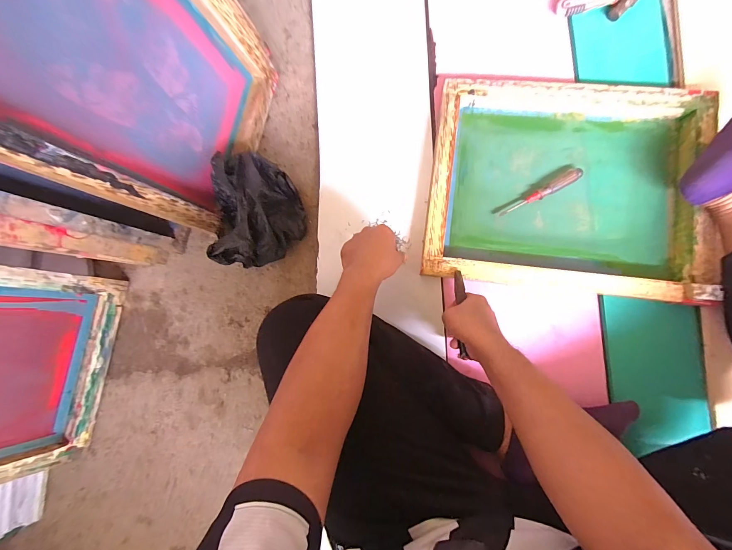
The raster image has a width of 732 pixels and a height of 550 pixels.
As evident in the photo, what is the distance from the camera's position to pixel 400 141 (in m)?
0.630

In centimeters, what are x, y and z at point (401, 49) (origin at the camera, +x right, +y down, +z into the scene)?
(7.2, -46.3, 64.0)

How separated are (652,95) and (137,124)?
2.751 ft

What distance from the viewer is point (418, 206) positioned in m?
0.605

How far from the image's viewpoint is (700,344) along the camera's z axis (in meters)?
0.518

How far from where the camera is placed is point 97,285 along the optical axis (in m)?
0.597

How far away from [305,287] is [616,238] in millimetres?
581

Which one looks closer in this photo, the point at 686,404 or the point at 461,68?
the point at 686,404

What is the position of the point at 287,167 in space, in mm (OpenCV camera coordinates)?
(-165, -226, 653)

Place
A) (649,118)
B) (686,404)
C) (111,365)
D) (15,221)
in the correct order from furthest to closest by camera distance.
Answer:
(111,365) → (649,118) → (686,404) → (15,221)

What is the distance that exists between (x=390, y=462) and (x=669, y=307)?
0.535m

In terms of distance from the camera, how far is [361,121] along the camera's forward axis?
0.642 metres

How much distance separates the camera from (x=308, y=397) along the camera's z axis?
1.118 feet

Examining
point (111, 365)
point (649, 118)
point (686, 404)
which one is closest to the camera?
point (686, 404)

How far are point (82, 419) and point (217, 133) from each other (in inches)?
23.44

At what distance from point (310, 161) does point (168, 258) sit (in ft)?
1.192

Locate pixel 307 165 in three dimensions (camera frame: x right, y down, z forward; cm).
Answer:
(-12.2, -22.7, 64.8)

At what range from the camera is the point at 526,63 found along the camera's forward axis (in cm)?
61.5

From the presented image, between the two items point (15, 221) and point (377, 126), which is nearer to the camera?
point (15, 221)

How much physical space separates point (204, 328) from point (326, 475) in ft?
1.443

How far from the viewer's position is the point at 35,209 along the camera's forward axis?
0.391m

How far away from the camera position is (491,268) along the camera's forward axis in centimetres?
54.7
